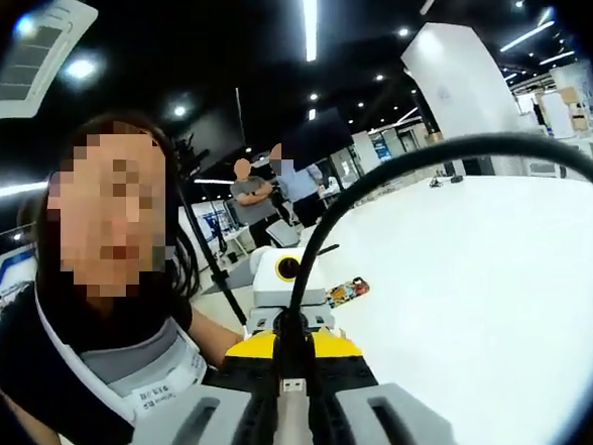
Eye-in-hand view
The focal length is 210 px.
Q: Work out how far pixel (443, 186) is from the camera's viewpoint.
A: 112 centimetres.
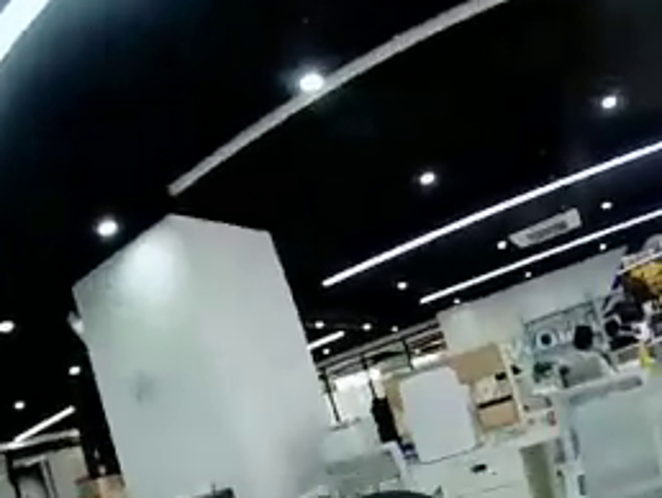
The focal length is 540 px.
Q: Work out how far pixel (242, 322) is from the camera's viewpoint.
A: 312 centimetres.
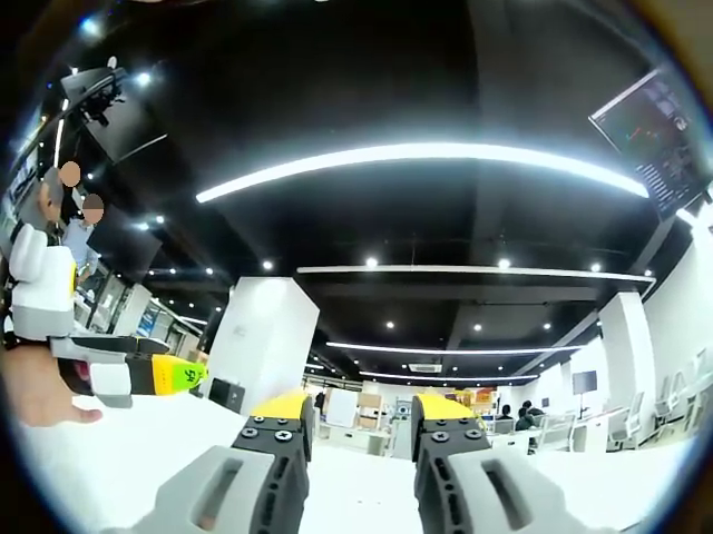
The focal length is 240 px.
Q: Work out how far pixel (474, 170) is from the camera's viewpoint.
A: 199 centimetres.
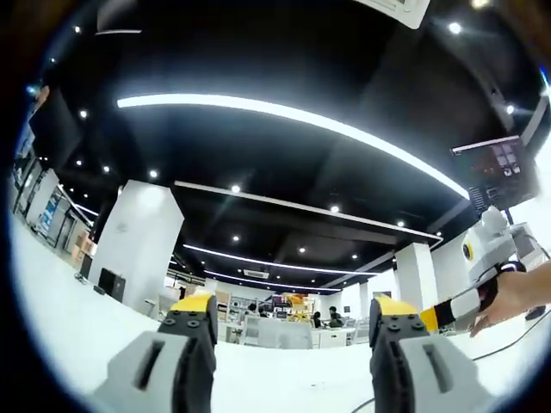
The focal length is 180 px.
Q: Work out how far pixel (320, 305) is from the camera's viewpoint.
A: 537 centimetres.
